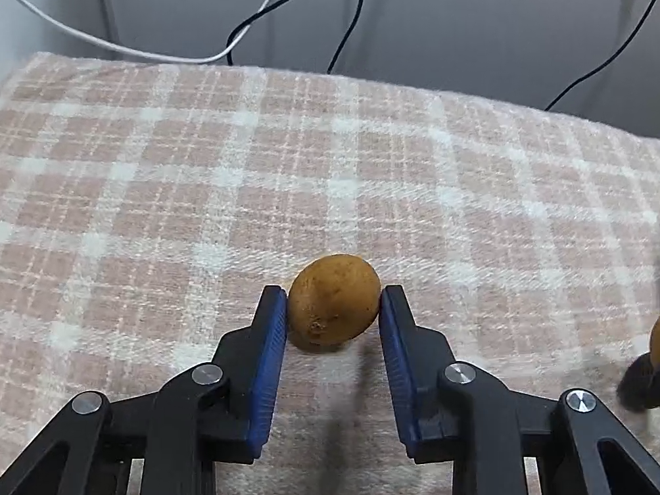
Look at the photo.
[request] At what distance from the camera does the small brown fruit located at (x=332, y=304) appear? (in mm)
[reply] 113 mm
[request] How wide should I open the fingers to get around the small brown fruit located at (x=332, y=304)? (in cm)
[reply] 2.7 cm
